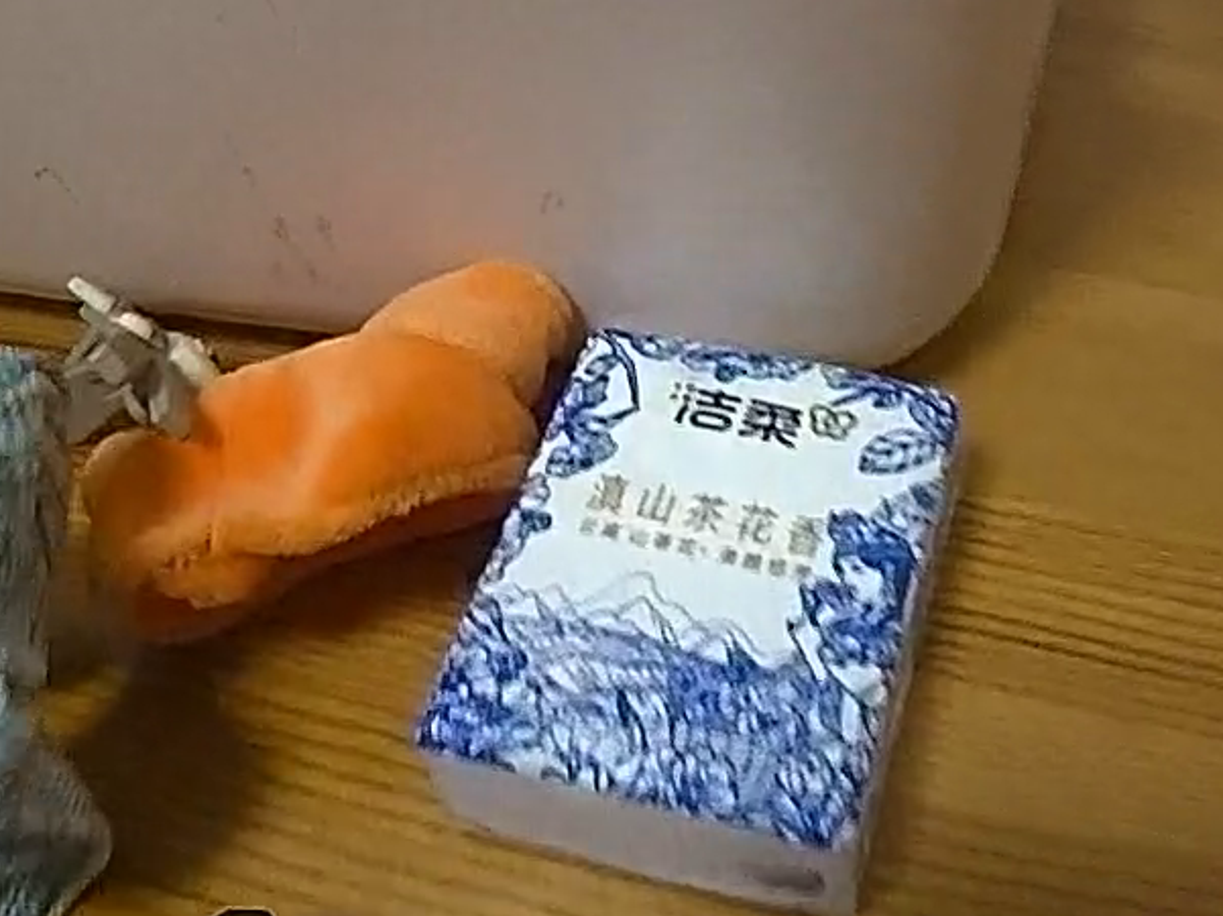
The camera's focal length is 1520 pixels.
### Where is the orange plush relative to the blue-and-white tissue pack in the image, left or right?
Left.

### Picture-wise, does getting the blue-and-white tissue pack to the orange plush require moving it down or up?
Up.

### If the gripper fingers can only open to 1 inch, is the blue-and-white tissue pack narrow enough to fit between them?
Nope.

